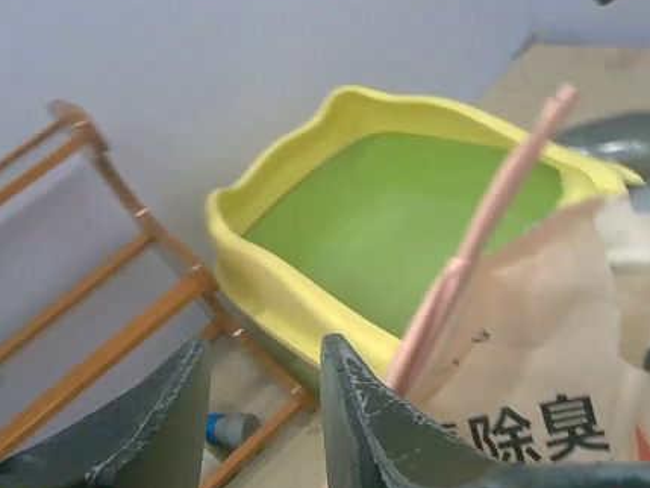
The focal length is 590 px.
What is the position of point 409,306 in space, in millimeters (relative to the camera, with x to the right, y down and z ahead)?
(82, 61, 576)

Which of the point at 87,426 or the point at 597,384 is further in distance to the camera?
the point at 597,384

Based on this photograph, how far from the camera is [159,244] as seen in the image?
53.6 centimetres

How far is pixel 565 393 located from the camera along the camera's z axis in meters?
0.23

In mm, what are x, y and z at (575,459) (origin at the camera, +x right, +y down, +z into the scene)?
(94, 82, 225)

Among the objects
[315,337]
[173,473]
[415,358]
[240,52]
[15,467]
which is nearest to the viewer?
[15,467]

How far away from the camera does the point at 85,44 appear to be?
1.752 ft

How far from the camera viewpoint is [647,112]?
23.14 inches

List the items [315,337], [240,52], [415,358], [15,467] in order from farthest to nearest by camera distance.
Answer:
[240,52] → [315,337] → [415,358] → [15,467]

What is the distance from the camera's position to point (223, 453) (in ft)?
1.69

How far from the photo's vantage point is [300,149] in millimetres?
637

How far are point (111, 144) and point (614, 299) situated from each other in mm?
496

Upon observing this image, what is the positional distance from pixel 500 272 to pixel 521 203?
1.313 feet

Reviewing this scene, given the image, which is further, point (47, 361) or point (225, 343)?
point (225, 343)

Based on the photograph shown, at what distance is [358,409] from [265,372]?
1.626ft

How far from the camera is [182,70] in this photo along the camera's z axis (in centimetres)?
59.9

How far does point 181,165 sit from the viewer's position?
0.63m

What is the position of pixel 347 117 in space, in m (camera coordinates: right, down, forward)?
(0.024, -0.138, 0.646)

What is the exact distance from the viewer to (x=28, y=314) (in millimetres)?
568

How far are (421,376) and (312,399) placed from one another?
0.33m

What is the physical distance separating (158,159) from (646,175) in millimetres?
489

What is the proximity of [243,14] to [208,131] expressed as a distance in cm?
12.8

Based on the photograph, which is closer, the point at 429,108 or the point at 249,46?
the point at 429,108
